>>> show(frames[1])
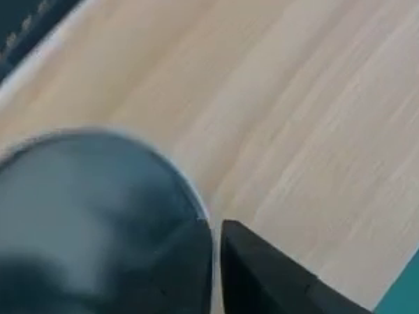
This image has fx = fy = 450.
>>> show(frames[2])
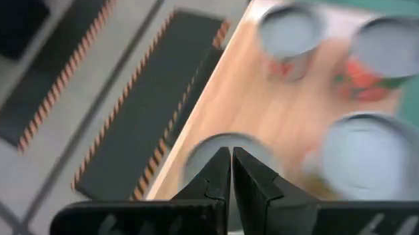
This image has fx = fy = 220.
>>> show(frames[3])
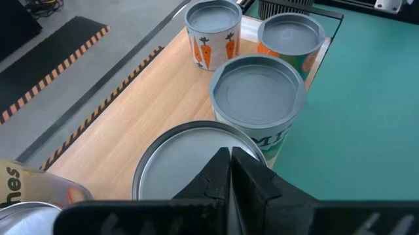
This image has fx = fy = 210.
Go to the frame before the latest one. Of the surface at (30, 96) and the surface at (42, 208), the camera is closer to the surface at (42, 208).
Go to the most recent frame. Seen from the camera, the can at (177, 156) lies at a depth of 11.9 centimetres.
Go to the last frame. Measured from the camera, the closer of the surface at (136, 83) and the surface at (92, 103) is the surface at (136, 83).
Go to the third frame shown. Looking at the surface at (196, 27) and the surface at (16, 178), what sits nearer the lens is the surface at (16, 178).
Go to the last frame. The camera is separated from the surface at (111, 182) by 20.4 centimetres.
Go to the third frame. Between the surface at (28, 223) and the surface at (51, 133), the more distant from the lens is the surface at (51, 133).
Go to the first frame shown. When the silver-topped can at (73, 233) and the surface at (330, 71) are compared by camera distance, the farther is the surface at (330, 71).
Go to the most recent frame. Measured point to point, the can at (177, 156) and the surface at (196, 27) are 17.2 centimetres apart.
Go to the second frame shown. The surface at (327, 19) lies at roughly 26.5 centimetres from the camera.
